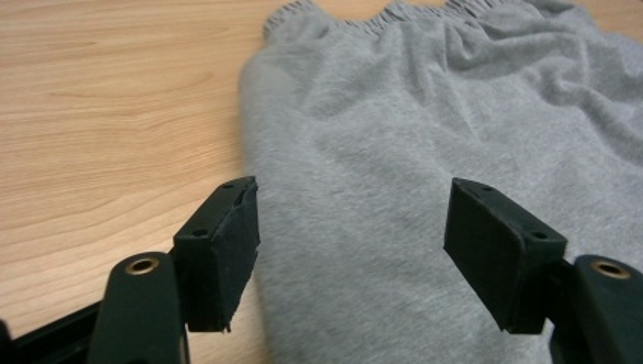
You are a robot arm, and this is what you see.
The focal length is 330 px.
Say whether the surface at (x=364, y=247) sits closer to the lens than the grey fleece shorts at pixel (x=425, y=152) does. Return a boolean.
True
How far does the camera sit from the surface at (x=427, y=237)?
16.0 cm
Please report the distance between the lens and the surface at (x=366, y=265).
15.1 cm
Pick the nearer of the surface at (x=47, y=225) and the surface at (x=349, y=49).
The surface at (x=47, y=225)
